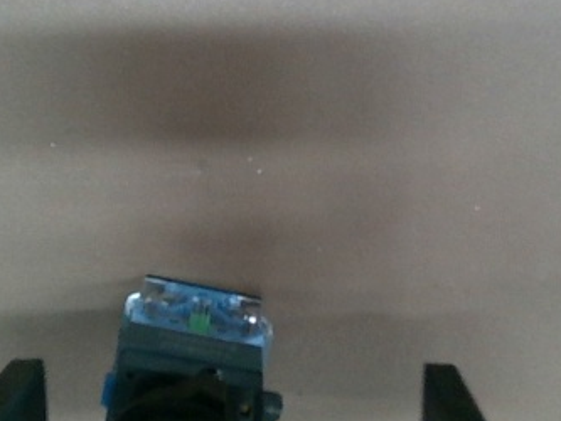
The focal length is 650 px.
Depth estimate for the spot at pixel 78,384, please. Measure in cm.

Looks like 18.8 centimeters.

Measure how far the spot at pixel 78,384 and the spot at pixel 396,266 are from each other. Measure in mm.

Looks like 95 millimeters.

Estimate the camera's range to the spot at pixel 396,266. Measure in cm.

It's 18.1 centimeters away.

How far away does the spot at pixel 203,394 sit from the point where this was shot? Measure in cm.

Maybe 13.6 centimeters.

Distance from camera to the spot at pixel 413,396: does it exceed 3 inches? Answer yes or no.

yes

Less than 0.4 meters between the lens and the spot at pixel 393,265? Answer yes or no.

yes

